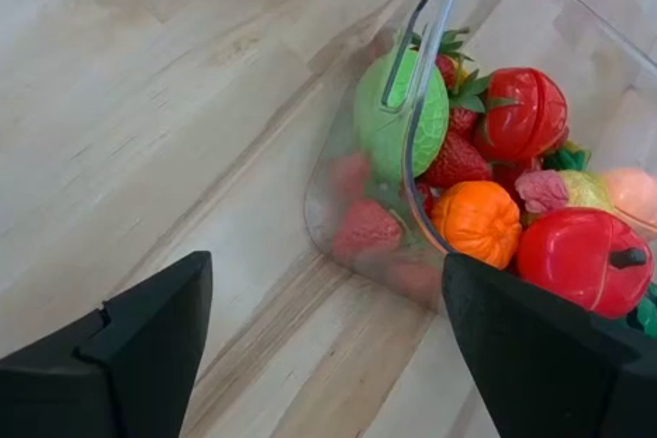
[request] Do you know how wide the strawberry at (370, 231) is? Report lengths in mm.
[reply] About 33 mm
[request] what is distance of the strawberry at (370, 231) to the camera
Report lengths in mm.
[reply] About 223 mm
